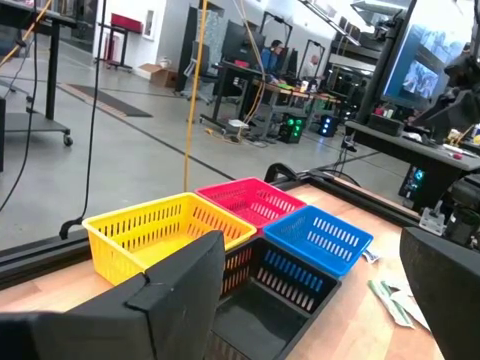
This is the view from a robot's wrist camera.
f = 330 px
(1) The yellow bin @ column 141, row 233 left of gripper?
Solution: yes
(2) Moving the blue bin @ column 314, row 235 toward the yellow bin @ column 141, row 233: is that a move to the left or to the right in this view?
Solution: left
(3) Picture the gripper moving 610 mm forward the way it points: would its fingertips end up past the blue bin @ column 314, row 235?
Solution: yes
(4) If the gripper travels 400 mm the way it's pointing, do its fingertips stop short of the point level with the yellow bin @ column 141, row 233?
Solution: no
